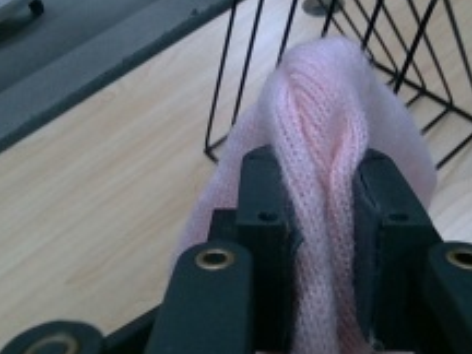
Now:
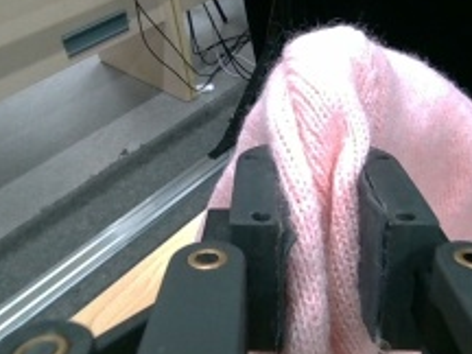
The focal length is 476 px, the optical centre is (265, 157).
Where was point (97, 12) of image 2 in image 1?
out of view
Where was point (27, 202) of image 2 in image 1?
[110, 52]
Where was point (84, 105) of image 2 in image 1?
out of view
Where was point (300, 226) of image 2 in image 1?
moved
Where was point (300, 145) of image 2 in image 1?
moved
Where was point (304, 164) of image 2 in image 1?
moved
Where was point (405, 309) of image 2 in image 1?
on the gripper
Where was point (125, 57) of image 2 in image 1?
out of view
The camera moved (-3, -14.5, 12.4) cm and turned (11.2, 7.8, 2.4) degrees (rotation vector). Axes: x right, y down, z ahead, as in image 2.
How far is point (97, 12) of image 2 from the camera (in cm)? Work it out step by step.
Same point in image 1: out of view, so can't triangulate
Depth ~ 132.7 cm
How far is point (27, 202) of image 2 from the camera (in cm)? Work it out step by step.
Same point in image 1: (110, 52)
Lens distortion: small
Corrected for the turn = (110, 52) rotated by (-11.2, -7.8, -2.4) degrees = (36, 152)
Disparity in y = 152 - 202 = -50 px
Pixels from centre = 152 - 157 = -5 px
Depth = (focal length * move down - pixels from centre * move ahead) / disparity = (476 * (-14.5) - (-5) * 12.4) / (-50) = (-6902 - (-62)) / (-50) = -6840 / (-50) = 136.8 cm
